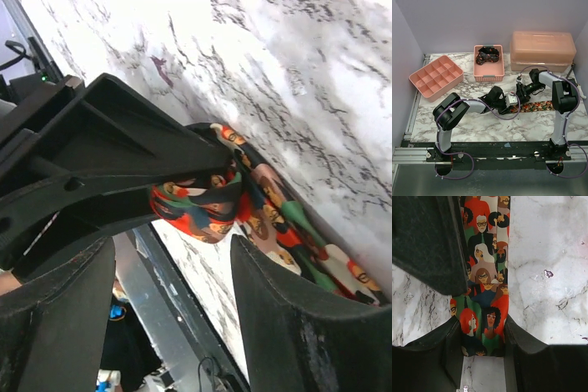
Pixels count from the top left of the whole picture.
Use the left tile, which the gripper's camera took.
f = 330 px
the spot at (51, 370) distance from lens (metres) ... 0.075
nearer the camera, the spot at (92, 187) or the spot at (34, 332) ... spot at (34, 332)
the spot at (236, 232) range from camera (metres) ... 0.214
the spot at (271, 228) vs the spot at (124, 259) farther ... spot at (124, 259)
